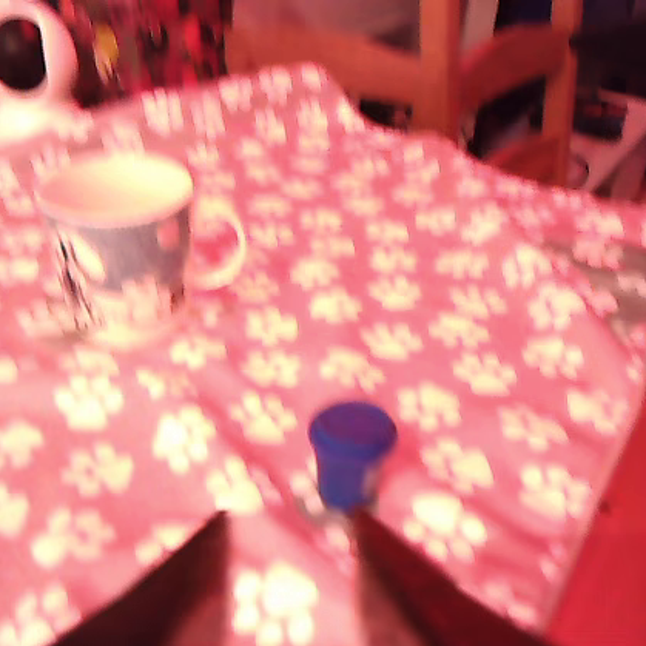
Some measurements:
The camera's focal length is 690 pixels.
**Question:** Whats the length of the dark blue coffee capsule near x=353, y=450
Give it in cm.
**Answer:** 4.3 cm

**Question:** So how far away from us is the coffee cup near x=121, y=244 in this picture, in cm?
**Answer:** 34.8 cm

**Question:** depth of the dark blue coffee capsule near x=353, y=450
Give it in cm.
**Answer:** 27.2 cm

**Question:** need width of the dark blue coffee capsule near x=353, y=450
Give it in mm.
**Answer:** 31 mm

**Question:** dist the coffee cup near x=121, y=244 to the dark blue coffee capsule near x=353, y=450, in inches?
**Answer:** 6.4 in

